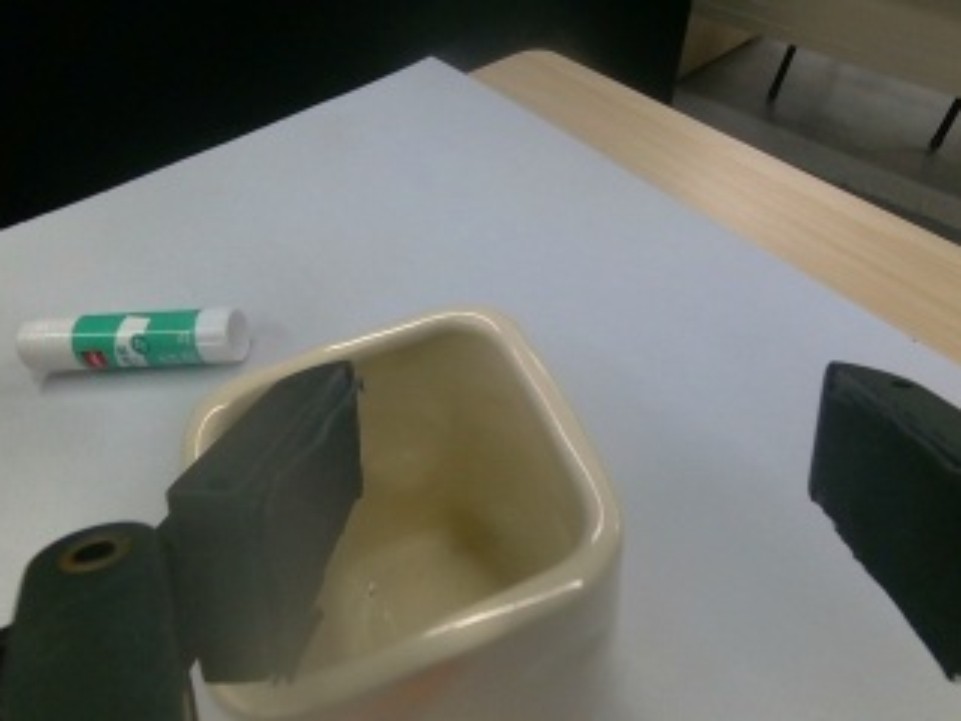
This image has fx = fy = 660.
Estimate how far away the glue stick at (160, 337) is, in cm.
28.9
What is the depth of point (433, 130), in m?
0.427
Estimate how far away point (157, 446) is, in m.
0.275
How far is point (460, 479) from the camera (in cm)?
20.7
